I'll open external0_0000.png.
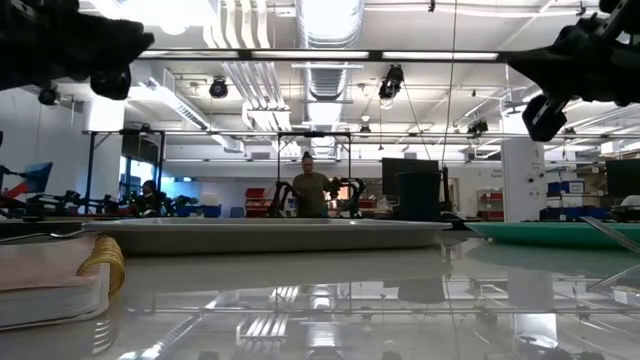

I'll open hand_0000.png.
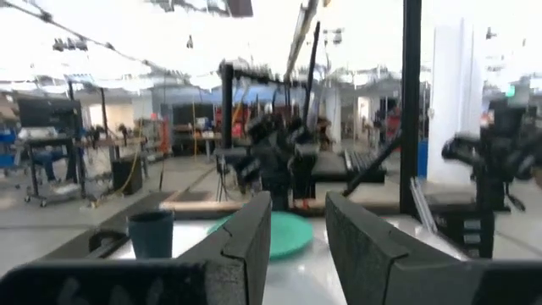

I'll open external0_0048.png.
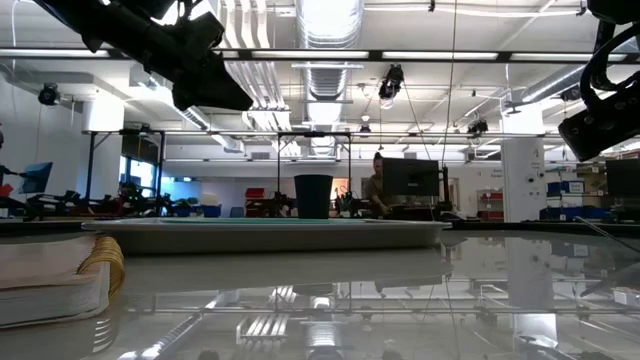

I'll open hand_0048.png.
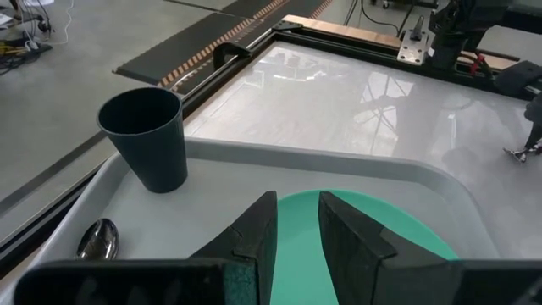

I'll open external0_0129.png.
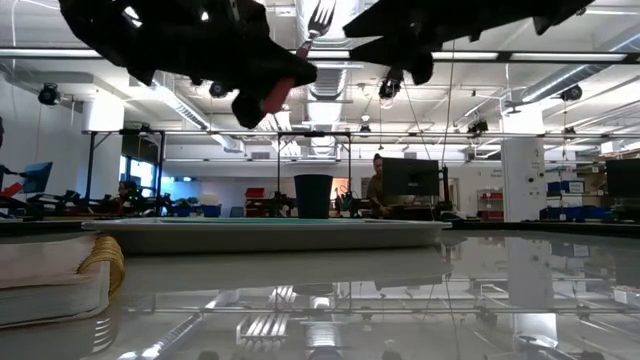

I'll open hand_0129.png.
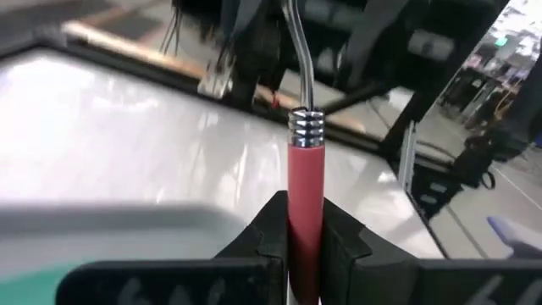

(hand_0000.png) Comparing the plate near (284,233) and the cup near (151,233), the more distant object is the plate.
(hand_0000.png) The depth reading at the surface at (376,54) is 4.21 meters.
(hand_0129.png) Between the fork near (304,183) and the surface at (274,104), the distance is 0.56 meters.
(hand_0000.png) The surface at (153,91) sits 4.52 meters from the camera.
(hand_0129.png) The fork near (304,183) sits 0.08 meters from the camera.
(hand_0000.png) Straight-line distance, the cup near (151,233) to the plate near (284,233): 0.25 meters.
